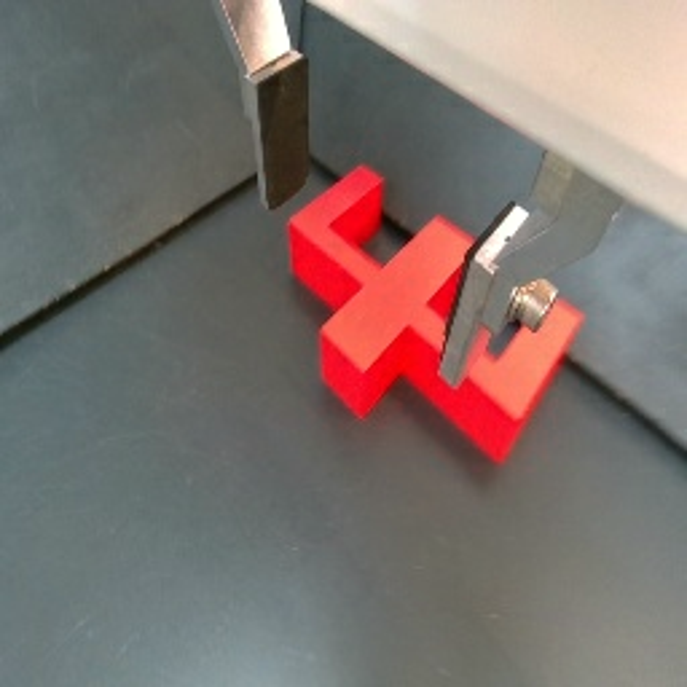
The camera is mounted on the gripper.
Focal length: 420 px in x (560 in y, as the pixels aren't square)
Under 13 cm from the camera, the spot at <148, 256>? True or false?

false

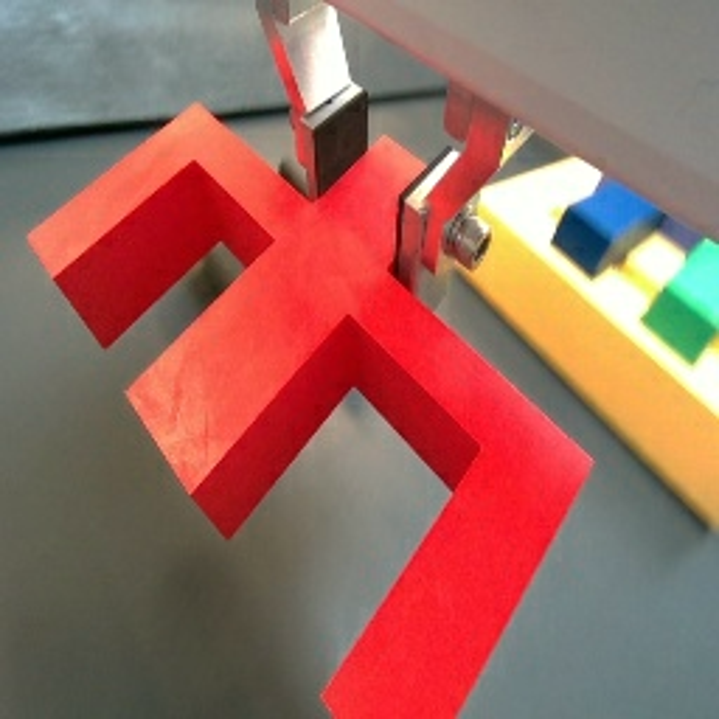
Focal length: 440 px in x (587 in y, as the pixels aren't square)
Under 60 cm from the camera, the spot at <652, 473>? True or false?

true

